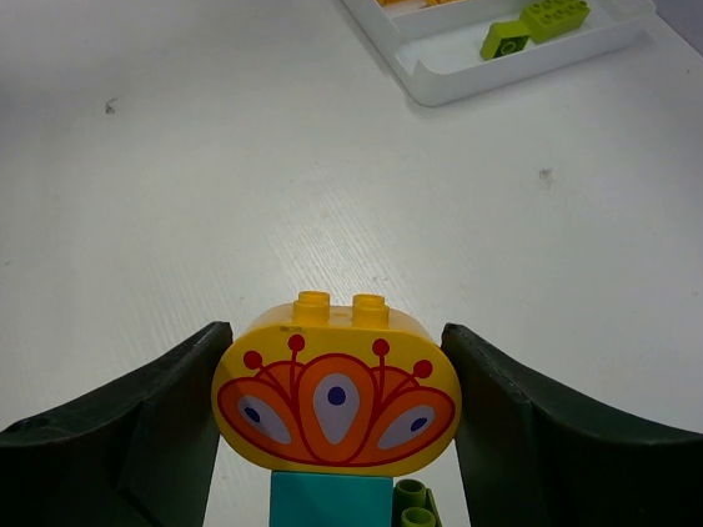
Input: Does the spot at (x=105, y=411) appear deeper in the image than the spot at (x=73, y=256)?
Output: no
Input: The spot at (x=667, y=295): less than 20 centimeters from camera?
Output: no
Input: Is the spot at (x=493, y=56) more in the foreground than the spot at (x=217, y=167)?
Output: no
Input: How much distance separates the camera from the spot at (x=344, y=270)? Measure in cm.
Output: 34.3 centimeters
